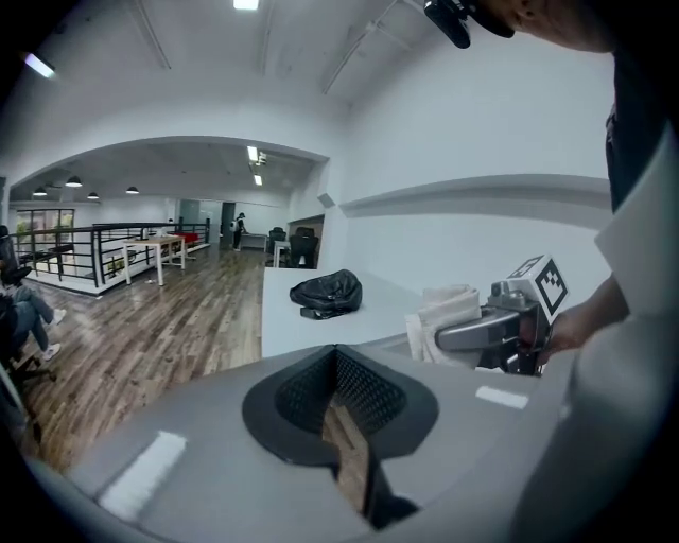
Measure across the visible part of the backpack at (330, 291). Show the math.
Actual size ≈ 33.6 cm
Opposite edges: (290, 291), (362, 291)
Size in pixels = 362 - 290 = 72 px
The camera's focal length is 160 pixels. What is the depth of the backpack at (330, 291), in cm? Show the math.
Distance = focal length × actual size / size in pixels = 160 × 33.6 / 72 = 74.7 cm
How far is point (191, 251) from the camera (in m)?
4.34
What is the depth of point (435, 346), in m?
0.16
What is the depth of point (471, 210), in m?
0.73
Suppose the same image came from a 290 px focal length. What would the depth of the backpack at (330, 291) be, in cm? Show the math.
Distance = focal length × actual size / size in pixels = 290 × 33.6 / 72 = 135.3 cm
